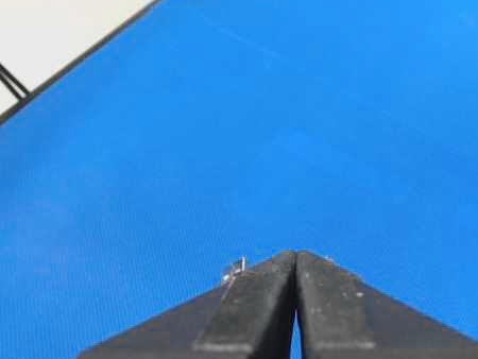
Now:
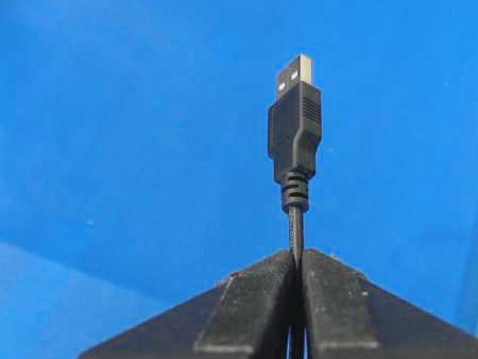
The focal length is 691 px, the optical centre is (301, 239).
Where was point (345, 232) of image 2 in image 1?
out of view
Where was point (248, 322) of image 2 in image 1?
on the gripper
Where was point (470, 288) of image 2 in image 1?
out of view
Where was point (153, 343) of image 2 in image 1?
on the gripper
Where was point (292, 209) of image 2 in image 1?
out of view
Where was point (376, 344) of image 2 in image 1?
on the gripper
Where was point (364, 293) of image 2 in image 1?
on the gripper
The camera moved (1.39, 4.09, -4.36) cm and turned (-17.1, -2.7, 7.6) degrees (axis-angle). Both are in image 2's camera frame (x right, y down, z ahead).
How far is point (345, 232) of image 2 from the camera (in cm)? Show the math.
Match in image 1: out of view, so can't triangulate
Depth by eye: about 27.1 cm
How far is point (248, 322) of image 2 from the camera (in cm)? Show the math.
Match in image 1: it moves with the camera, so can't triangulate
Depth by eye: about 10.9 cm
